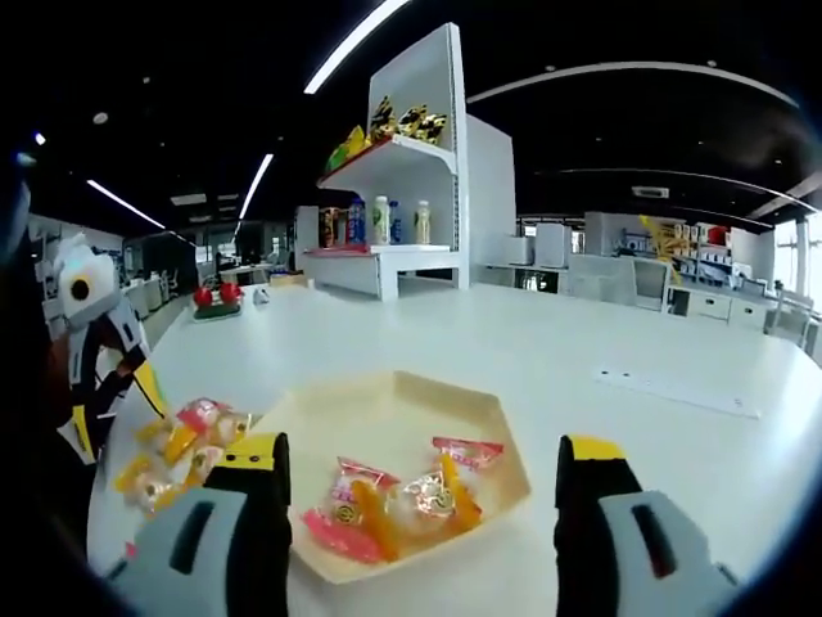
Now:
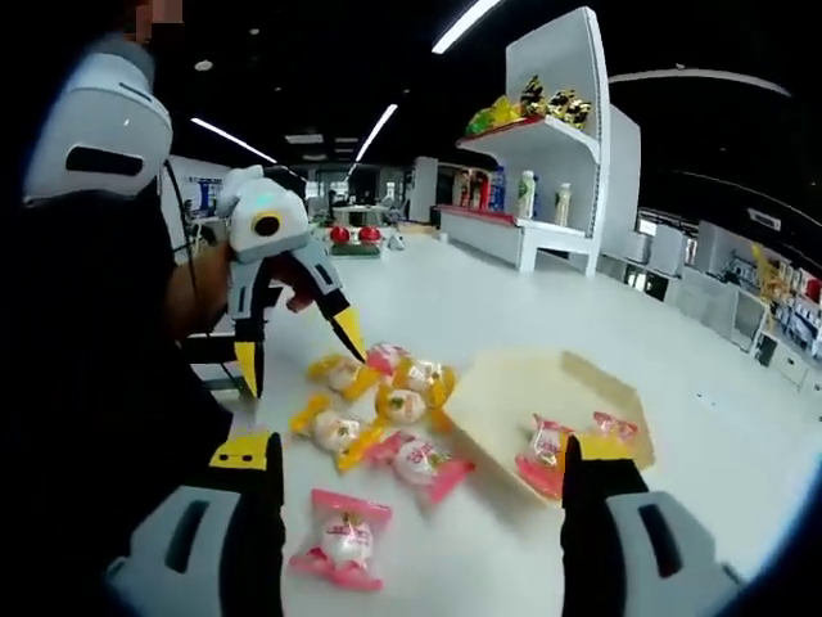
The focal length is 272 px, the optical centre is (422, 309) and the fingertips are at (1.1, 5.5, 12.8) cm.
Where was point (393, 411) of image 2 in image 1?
[197, 469]
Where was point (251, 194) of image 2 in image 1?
[75, 257]
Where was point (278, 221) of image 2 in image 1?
[86, 284]
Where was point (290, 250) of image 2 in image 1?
[106, 312]
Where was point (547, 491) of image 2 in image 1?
[352, 557]
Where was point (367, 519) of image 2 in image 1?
out of view
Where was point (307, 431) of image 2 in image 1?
[130, 491]
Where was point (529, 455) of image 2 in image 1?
[327, 511]
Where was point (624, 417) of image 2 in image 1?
[483, 435]
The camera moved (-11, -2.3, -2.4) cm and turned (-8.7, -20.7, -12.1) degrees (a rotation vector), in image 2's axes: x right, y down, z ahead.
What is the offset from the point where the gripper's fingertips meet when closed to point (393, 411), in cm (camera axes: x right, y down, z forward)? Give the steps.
In image 1: (197, 469)
Lens distortion: too large to triangulate
Depth by eye: about 22.0 cm
Right of the camera: about -2.5 cm
Down from the camera: about 8.8 cm
Offset = (right, down, depth) - fingertips = (-2.5, 8.8, 22.0) - (1.1, 5.5, 12.8) = (-3.6, 3.3, 9.2) cm
Between the fingers? no
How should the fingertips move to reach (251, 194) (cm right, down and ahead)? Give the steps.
In image 1: (75, 257)
Lens distortion: too large to triangulate
Depth by eye: about 18.8 cm
Right of the camera: about -15.1 cm
Down from the camera: about -10.1 cm
Offset = (right, down, depth) - fingertips = (-15.1, -10.1, 18.8) - (1.1, 5.5, 12.8) = (-16.2, -15.6, 6.0) cm
Between the fingers? no
